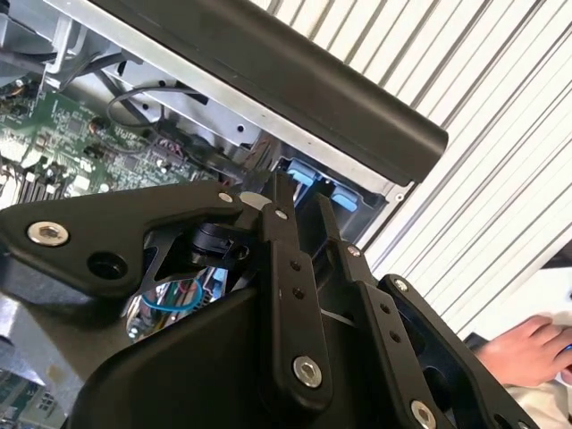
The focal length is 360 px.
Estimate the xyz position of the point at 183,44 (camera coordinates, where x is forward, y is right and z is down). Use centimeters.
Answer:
(17.0, -4.9, -8.2)

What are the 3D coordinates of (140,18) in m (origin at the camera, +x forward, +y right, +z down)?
(0.165, -0.068, -0.092)

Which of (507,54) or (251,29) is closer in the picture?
(251,29)

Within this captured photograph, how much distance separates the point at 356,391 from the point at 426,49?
12.86 inches

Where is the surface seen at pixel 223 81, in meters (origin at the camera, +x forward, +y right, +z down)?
(0.179, -0.031, -0.066)

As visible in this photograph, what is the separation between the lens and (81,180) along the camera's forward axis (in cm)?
36.0

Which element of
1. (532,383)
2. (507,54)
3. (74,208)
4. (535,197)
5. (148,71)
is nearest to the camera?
(74,208)

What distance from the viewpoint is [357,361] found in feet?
0.272

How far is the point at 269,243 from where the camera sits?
0.323ft

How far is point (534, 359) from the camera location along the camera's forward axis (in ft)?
1.976

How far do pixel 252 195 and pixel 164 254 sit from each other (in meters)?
0.045

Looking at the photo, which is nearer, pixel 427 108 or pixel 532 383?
pixel 427 108

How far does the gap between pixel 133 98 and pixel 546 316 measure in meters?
0.716

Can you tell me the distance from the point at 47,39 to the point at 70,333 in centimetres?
24.8

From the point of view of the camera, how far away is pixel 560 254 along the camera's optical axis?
0.459m

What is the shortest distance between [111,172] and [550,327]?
722mm

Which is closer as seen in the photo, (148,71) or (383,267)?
(148,71)

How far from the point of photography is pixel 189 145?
0.337 meters

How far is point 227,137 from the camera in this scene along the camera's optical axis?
26.1cm

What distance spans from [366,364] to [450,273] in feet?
1.279

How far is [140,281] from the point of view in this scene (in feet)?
0.230

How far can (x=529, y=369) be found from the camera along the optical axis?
606 millimetres

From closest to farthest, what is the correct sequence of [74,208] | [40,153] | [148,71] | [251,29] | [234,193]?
[74,208]
[234,193]
[251,29]
[148,71]
[40,153]
